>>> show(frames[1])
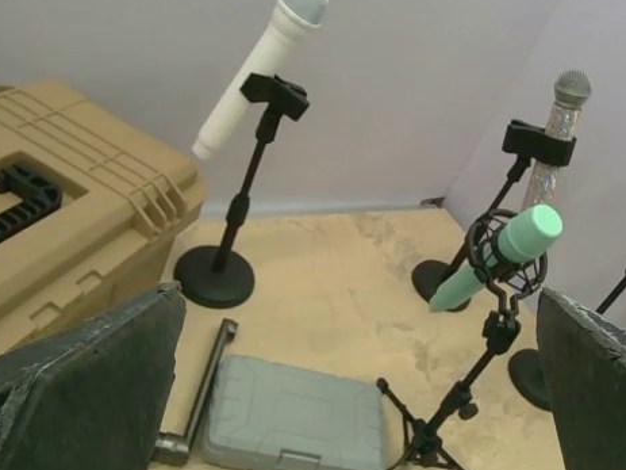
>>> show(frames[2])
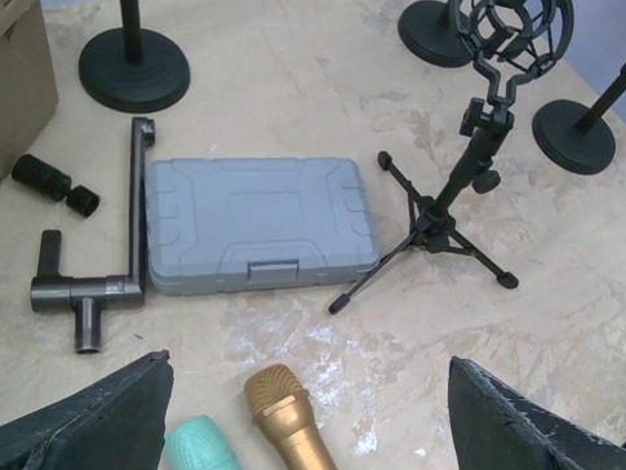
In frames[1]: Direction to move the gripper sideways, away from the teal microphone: left.
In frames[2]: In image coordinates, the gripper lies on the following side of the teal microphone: right.
